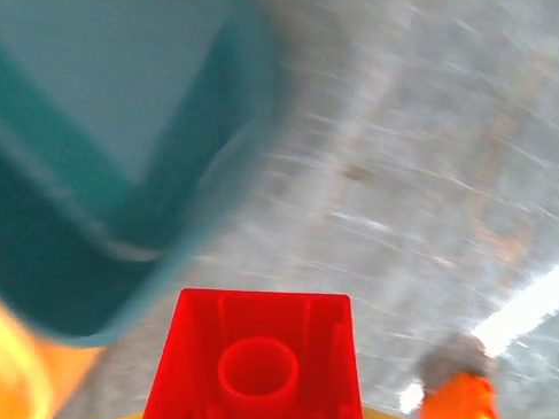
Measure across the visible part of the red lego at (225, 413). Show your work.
Real size ~ 3.2 cm
Edge pixels: (145, 413), (360, 413)
Size in the image = 360 - 145 = 215 px
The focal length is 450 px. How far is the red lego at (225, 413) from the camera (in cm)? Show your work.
Depth = focal length * real size / size in the image = 450 * 3.2 / 215 = 6.7 cm
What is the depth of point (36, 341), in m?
0.20
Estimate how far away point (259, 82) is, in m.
0.18
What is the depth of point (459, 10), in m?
0.15
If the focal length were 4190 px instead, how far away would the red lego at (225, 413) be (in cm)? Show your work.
Depth = focal length * real size / size in the image = 4190 * 3.2 / 215 = 62.4 cm
